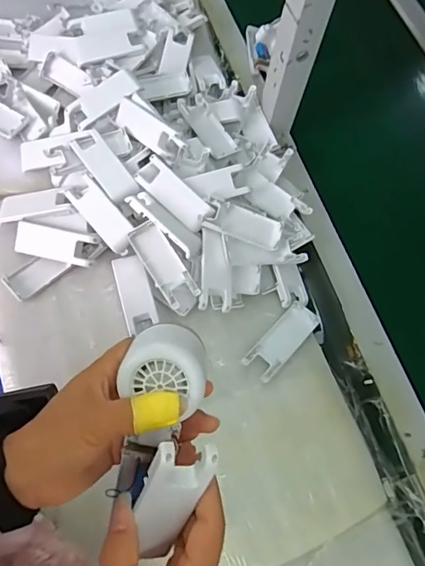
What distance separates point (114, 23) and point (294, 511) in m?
0.668

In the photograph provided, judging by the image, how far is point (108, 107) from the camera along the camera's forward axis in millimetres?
590

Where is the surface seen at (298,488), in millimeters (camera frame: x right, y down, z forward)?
(90, 215, 496)

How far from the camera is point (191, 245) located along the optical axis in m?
0.560

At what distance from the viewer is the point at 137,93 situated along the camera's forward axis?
587 mm

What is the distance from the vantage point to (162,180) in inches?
22.11

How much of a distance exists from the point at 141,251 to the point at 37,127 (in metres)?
0.234

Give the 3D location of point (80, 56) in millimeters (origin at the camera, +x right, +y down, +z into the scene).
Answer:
(-184, -316, 639)

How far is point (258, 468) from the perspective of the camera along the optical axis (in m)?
0.499

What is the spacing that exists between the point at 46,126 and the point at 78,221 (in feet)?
0.496

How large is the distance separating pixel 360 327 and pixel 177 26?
20.09 inches

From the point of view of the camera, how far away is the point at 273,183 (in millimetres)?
606

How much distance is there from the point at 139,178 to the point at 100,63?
19.7 cm

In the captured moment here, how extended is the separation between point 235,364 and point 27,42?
569 millimetres

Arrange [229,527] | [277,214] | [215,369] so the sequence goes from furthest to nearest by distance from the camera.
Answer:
[277,214] → [215,369] → [229,527]

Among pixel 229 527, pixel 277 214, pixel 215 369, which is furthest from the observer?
pixel 277 214

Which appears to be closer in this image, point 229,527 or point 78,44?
point 229,527

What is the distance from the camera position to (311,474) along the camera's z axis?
503mm

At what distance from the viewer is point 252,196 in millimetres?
597

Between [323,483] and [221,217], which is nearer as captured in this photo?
[323,483]

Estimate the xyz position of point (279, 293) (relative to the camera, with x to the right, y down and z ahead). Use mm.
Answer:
(81, 13, 570)

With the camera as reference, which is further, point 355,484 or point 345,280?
point 345,280

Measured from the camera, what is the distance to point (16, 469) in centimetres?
28.5
